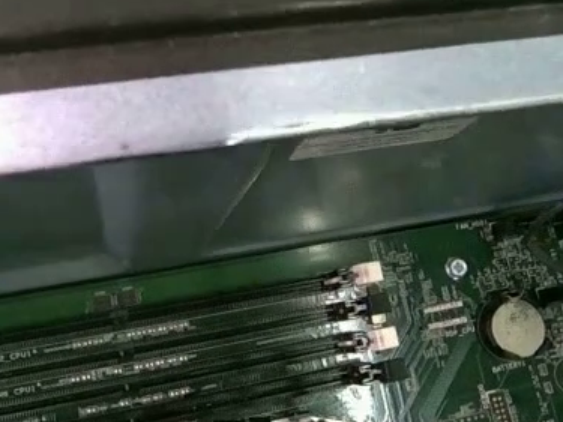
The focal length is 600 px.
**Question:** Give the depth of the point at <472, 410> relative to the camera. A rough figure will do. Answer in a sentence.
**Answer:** Looking through the camera, the point at <472, 410> is about 8 inches away.

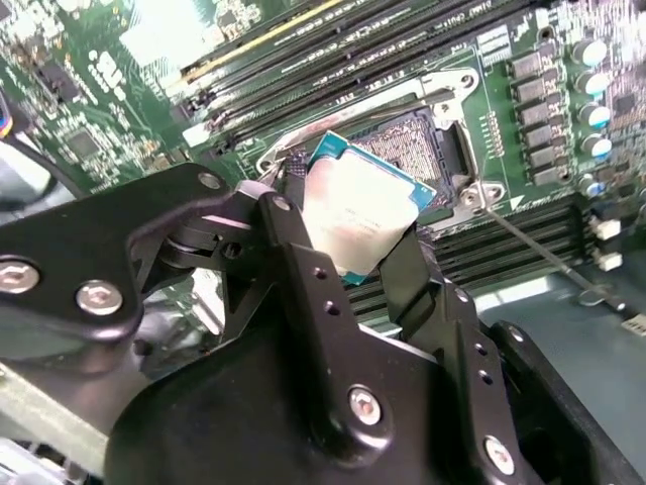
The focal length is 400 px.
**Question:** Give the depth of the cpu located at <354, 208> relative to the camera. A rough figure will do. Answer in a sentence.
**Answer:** Looking through the camera, the cpu located at <354, 208> is about 6 inches away.

